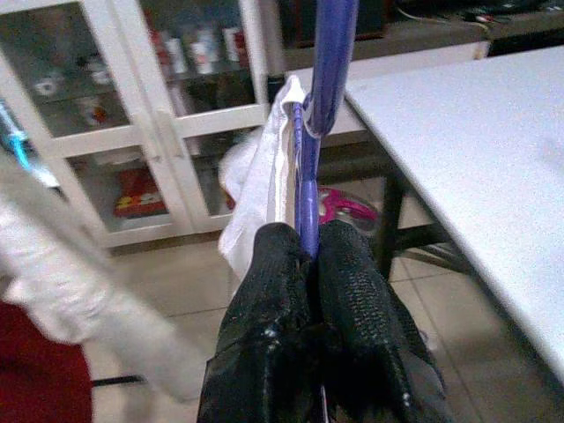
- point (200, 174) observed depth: 46 inches
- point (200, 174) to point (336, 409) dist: 45 inches
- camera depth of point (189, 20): 34 inches
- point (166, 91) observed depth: 37 inches
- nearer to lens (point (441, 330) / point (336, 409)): point (336, 409)
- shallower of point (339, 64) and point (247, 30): point (339, 64)
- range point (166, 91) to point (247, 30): 10 inches
